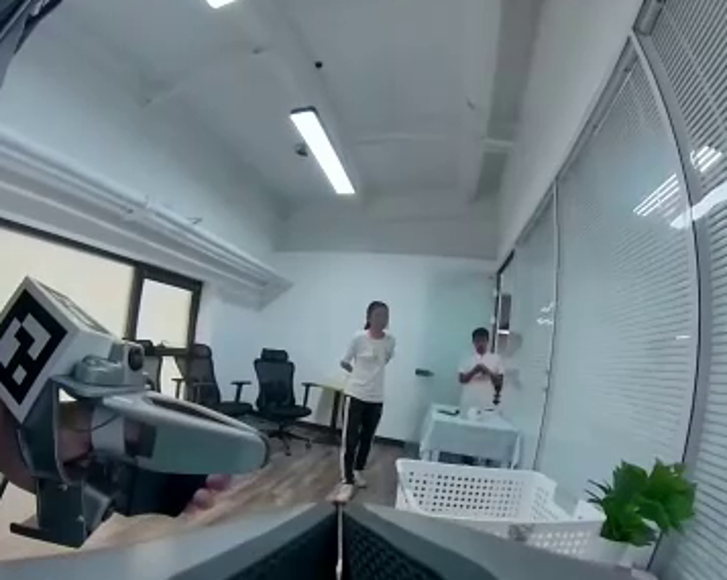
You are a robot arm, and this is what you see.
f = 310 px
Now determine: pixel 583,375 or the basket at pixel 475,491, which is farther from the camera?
Pixel 583,375
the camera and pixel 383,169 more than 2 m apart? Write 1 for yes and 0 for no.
1
